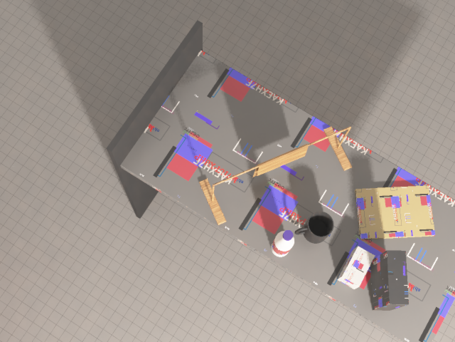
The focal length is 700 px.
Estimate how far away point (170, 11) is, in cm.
347.3
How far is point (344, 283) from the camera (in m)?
2.292
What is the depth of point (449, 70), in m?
3.436
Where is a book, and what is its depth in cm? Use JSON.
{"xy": [394, 212], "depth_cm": 235.6}
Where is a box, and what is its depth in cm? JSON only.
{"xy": [389, 281], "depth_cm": 209.0}
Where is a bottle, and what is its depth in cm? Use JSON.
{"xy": [283, 243], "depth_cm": 215.7}
